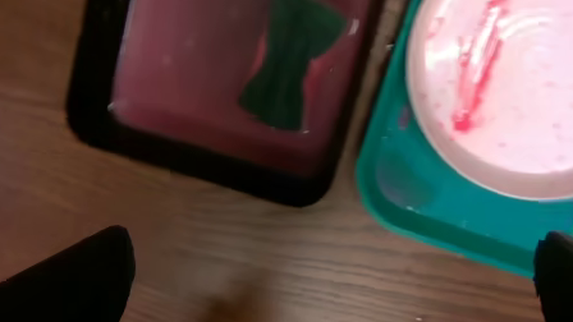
[request] Work out how far the gripper fingertips are from the smaller black-rimmed rectangular tray at [92, 64].
[1] 25.8cm
[2] 3.0cm
[3] 6.2cm
[4] 12.7cm
[reply] 1
